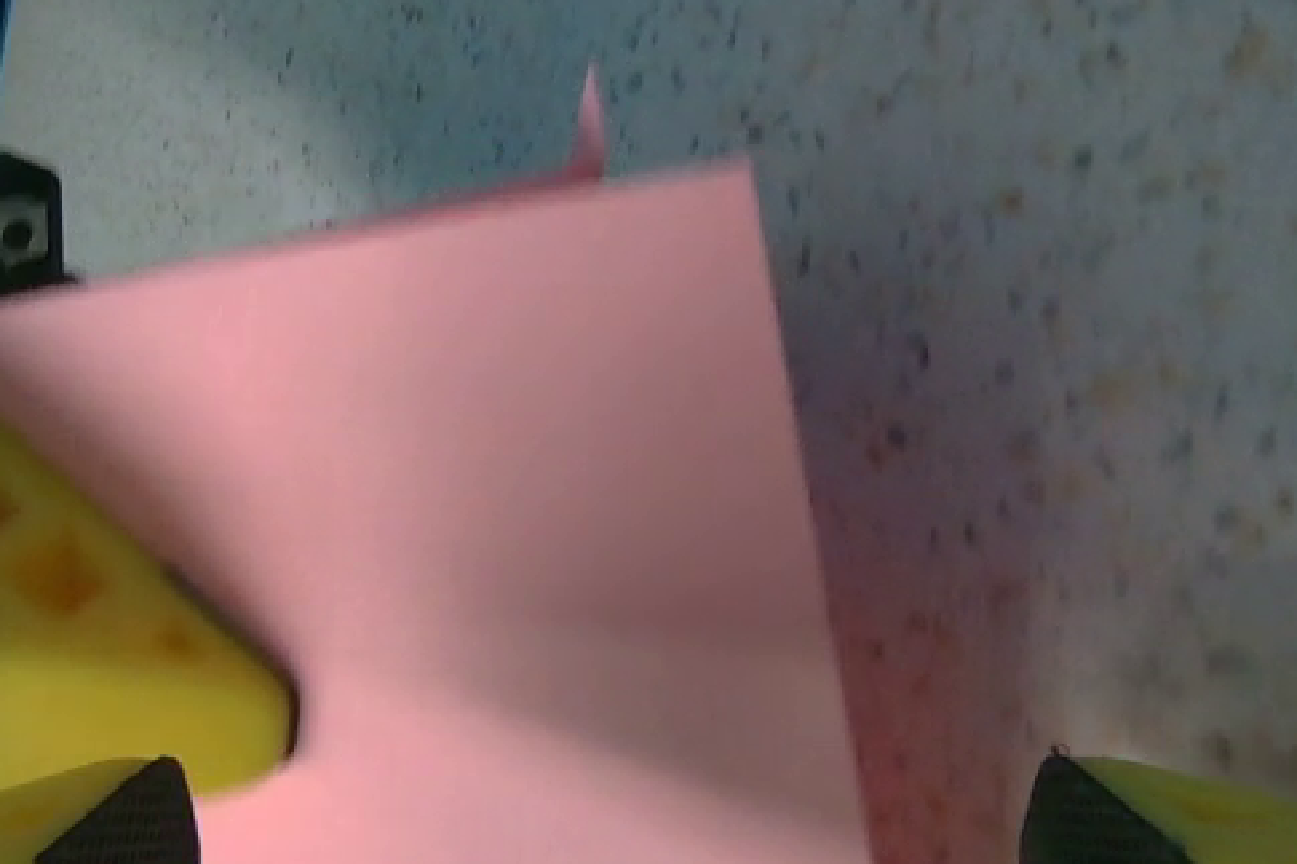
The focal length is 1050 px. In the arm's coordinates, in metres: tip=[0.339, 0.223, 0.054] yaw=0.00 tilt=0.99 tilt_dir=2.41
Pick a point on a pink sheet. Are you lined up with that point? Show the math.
Pink sheet: at (472, 450)
Spot straight below the gripper: (674, 797)
Gap right in the image ≈ -0.006 m
Gap up in the image ≈ 0.032 m
Image right, in the arm's axes = (cos(yaw), sin(yaw)) = (cos(0.00), sin(0.00)) = (1.000, 0.000)
Image up, in the arm's axes = (-sin(yaw), cos(yaw)) = (0.000, 1.000)
Move = gap right · image right + gap up · image up = -0.006 · (1.000, 0.000) + 0.032 · (0.000, 1.000) = (-0.006, 0.032) m
New position = tip + move = (0.339, 0.223) + (-0.006, 0.032) = (0.333, 0.255) m
Length of the move = √((-0.006)² + 0.032²) = 0.033 m
Lined up (within 0.02 m)? 0.033 ≥ 0.02, so no
